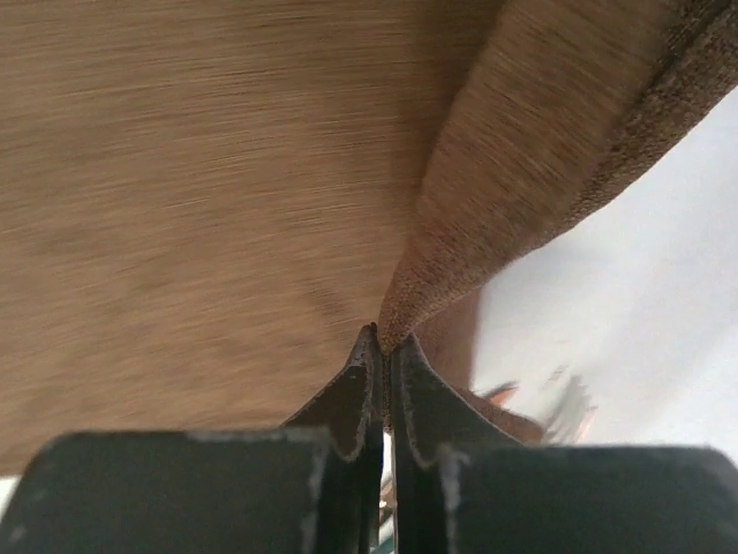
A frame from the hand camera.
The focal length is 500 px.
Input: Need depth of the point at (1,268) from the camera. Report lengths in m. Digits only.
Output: 0.160
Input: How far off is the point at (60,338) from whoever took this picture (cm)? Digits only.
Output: 18.2
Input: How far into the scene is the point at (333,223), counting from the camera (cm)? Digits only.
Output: 16.8
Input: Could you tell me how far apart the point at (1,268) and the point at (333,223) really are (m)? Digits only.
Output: 0.105
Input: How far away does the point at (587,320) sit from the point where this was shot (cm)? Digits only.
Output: 22.2
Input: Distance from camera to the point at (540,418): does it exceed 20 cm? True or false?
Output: true
